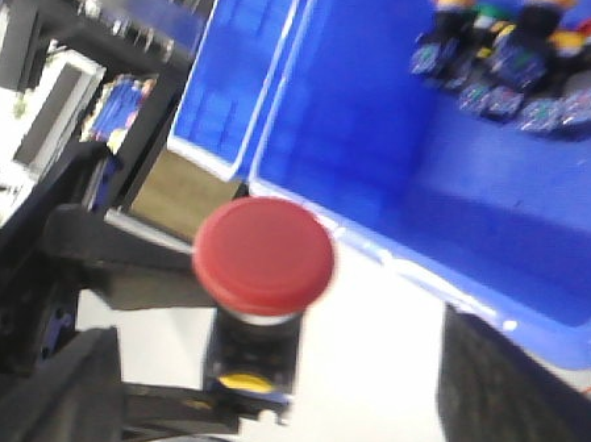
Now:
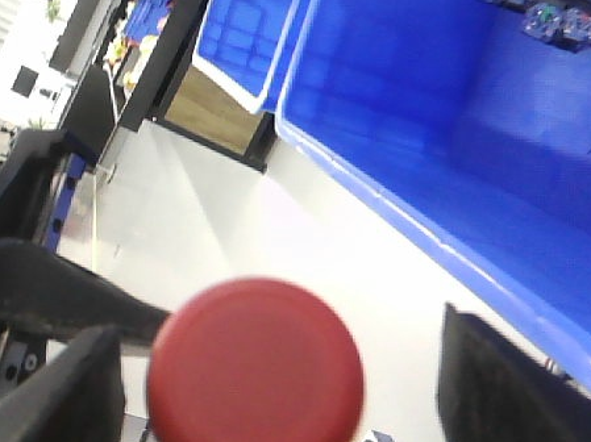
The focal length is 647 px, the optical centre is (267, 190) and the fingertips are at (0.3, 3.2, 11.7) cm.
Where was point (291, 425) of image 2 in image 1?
[289, 270]
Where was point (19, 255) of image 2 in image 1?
[77, 215]
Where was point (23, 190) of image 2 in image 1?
[70, 180]
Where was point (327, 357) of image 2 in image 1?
[312, 239]
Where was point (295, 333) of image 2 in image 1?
[291, 223]
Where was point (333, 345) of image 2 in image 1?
[316, 234]
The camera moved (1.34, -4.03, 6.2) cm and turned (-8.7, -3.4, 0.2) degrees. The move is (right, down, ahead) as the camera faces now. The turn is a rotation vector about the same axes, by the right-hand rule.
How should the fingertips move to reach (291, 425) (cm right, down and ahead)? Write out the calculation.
Match in image 1: (289, 270)
Lens distortion: small
Without the rotation = (289, 270) rotated by (8.7, 3.4, -0.2) degrees = (327, 171)
Shift in y = 171 - 425 = -254 px
Pixels from centre = 171 - 190 = -19 px
Depth = (focal length * move down - pixels from centre * move ahead) / shift = (647 * (-4.03) - (-19) * 6.2) / (-254) = (-2607.41 - (-117.8)) / (-254) = -2489.61 / (-254) = 9.8 cm
Right of the camera = (x - centre x) * depth / focal length = (291 - 267) * 9.8 / 647 = 0.4 cm
Down from the camera = (y - centre y) * depth / focal length = (425 - 190) * 9.8 / 647 = 3.6 cm
Offset = (right, down, depth) - fingertips = (0.4, 3.6, 9.8) - (0.3, 3.2, 11.7) = (0.1, 0.4, -1.9) cm
Is that point where the fingertips would close? yes
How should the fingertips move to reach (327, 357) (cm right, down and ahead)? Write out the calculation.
Match in image 1: (312, 239)
Lens distortion: small
Without the rotation = (312, 239) rotated by (8.7, 3.4, -0.2) degrees = (351, 140)
Shift in y = 140 - 357 = -217 px
Pixels from centre = 140 - 190 = -50 px
Depth = (focal length * move down - pixels from centre * move ahead) / shift = (647 * (-4.03) - (-50) * 6.2) / (-217) = (-2607.41 - (-310)) / (-217) = -2297.41 / (-217) = 10.6 cm
Right of the camera = (x - centre x) * depth / focal length = (327 - 267) * 10.6 / 647 = 1.0 cm
Down from the camera = (y - centre y) * depth / focal length = (357 - 190) * 10.6 / 647 = 2.7 cm
Offset = (right, down, depth) - fingertips = (1.0, 2.7, 10.6) - (0.3, 3.2, 11.7) = (0.7, -0.5, -1.1) cm
Is that point where the fingertips would close? yes
